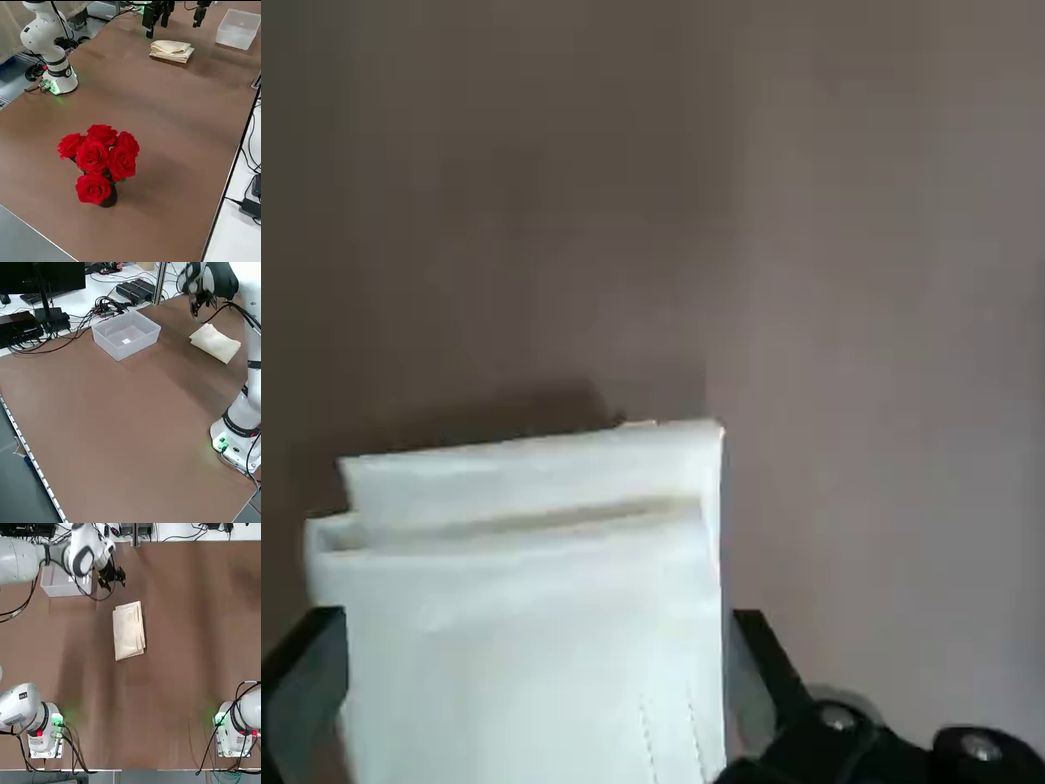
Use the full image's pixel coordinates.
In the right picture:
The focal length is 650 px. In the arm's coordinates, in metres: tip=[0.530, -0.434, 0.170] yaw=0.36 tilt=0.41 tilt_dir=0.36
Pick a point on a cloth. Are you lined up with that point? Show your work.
Cloth: at (525, 574)
Going straight down, the gripper lands at: (437, 490)
Offset right in the picture: about 0.033 m
Offset up in the picture: about -0.036 m
Picture right, in the arm's axes = (cos(yaw), sin(yaw)) = (cos(0.36), sin(0.36)) = (0.936, 0.352)
Picture up, in the arm's axes = (-sin(yaw), cos(yaw)) = (-0.352, 0.936)
Move = offset right * picture right + offset up * picture up = 0.033 * (0.936, 0.352) + (-0.036) * (-0.352, 0.936) = (0.044, -0.022) m
Goal = tip + move = (0.530, -0.434) + (0.044, -0.022) = (0.574, -0.456) m
Distance to move = sqrt(0.044^2 + (-0.022)^2) = 0.049 m
Lined up (within 0.02 m)? 0.049 >= 0.02, so no
